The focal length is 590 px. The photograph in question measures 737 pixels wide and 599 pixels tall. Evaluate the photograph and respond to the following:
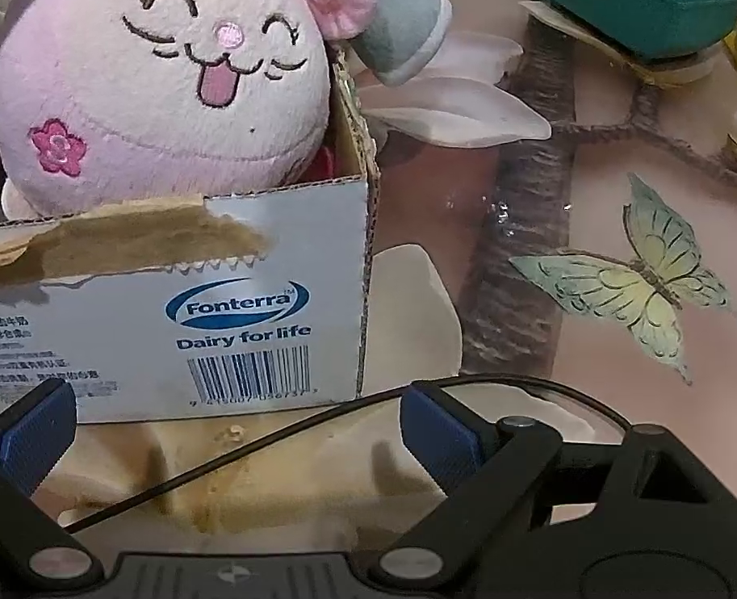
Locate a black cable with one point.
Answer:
(268, 441)

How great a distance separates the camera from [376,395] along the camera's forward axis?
271 millimetres

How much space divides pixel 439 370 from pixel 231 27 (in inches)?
7.39

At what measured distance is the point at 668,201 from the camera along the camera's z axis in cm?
36.6

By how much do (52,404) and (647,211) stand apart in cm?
36.1

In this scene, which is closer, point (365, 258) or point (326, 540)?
point (365, 258)

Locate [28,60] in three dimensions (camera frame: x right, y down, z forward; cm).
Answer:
(-8.7, -6.3, 13.0)

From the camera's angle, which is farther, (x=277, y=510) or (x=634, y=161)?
(x=634, y=161)

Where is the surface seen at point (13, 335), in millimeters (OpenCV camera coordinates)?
(-127, 15, 190)

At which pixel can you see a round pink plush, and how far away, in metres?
(170, 73), 0.141 metres

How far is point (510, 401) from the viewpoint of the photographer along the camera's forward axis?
0.908 feet

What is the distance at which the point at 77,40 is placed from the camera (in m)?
0.13

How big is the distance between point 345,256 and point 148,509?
141 millimetres

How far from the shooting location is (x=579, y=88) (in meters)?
0.44

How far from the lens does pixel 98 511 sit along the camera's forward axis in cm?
23.0

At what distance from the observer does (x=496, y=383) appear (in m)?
0.28

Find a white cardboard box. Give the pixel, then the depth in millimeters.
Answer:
[106,315], 189 millimeters

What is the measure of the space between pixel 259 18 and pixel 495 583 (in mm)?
149

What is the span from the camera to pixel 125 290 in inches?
7.14

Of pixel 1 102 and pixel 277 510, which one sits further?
pixel 277 510
